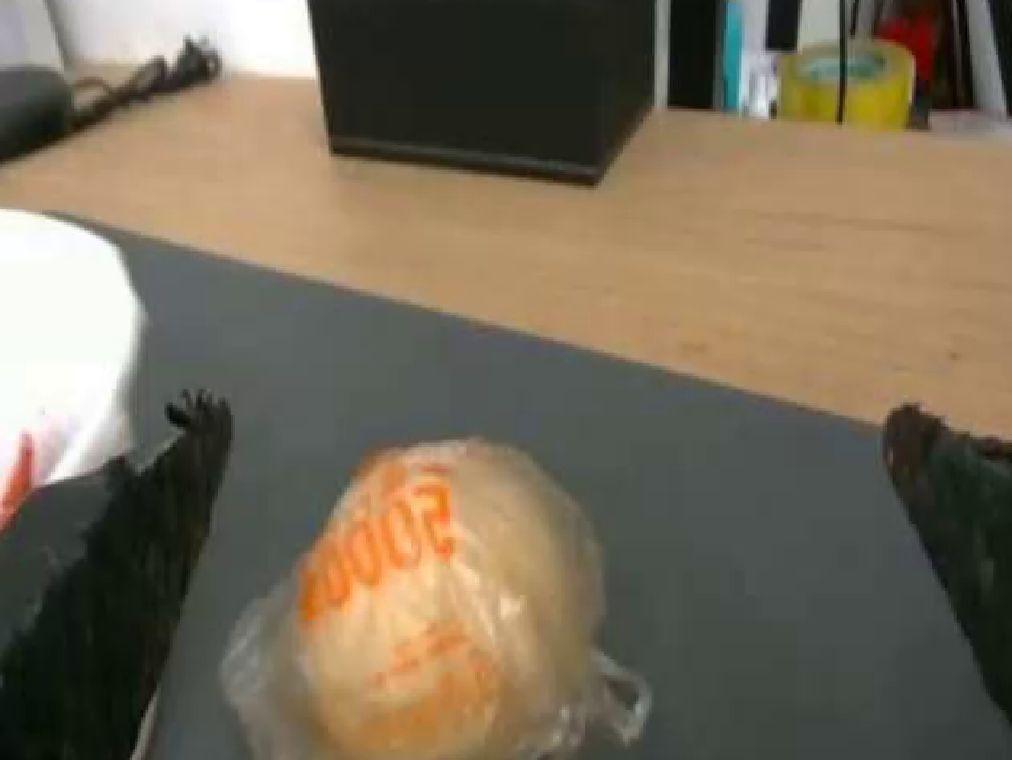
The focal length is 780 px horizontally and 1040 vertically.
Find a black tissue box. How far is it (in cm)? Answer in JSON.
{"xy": [506, 63], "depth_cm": 46.2}
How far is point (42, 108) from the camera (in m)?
0.623
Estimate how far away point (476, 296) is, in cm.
39.4
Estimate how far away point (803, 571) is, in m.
0.254
